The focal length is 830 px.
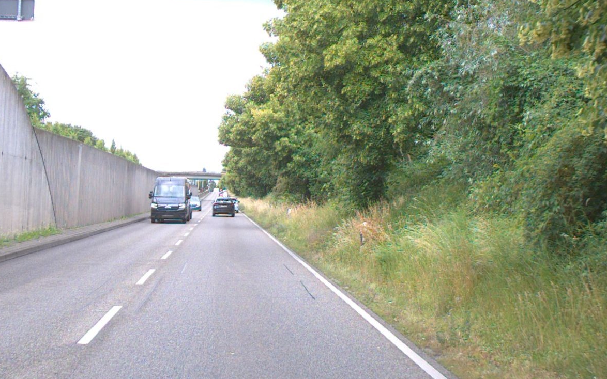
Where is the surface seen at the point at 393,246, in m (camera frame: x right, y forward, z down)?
(1.62, 15.31, 0.98)

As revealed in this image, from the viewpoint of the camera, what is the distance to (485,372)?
7.58 m

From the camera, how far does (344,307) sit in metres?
11.9

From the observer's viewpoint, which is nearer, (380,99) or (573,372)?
(573,372)

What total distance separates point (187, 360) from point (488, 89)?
10.3 m

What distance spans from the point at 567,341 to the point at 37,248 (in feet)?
54.2

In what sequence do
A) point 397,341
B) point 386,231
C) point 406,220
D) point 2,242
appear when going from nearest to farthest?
point 397,341
point 386,231
point 406,220
point 2,242

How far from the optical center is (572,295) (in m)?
9.26

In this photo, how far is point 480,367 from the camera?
7.77 m

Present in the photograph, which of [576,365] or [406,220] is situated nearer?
[576,365]

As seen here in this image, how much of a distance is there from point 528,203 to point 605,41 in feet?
13.8

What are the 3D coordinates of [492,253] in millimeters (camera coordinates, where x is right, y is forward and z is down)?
(2487, 11222, 807)

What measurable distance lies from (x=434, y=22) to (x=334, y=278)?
812 centimetres

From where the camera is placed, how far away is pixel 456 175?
700 inches

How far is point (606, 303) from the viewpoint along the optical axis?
872 centimetres

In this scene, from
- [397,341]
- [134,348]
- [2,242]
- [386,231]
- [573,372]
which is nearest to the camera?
[573,372]

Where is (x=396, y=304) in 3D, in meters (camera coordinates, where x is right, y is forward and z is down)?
(1.31, 11.89, 1.56)

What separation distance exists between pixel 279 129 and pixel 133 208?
15407 millimetres

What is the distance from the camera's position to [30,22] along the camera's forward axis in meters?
18.5

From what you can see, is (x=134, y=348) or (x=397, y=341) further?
(x=397, y=341)

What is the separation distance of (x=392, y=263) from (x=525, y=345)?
6715 mm

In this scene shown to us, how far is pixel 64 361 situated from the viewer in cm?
766

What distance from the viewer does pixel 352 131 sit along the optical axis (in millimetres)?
21802
